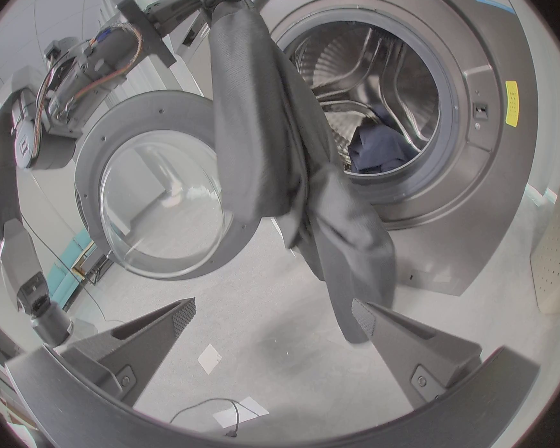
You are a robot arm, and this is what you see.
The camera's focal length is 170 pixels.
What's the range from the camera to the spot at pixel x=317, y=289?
53.6cm

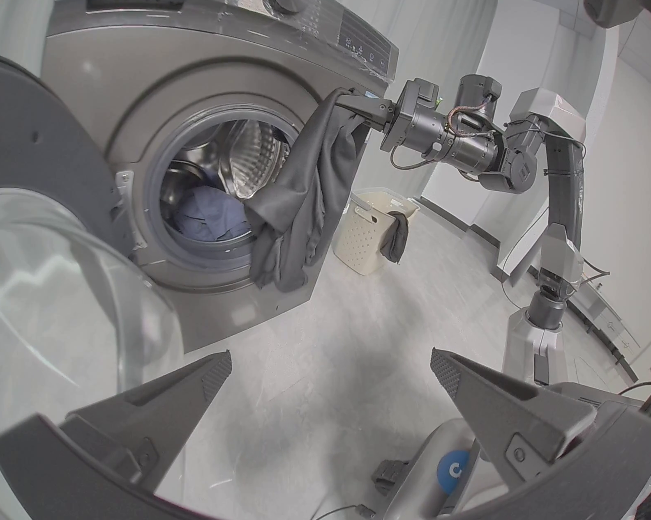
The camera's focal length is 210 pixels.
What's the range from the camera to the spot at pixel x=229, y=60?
19.5cm

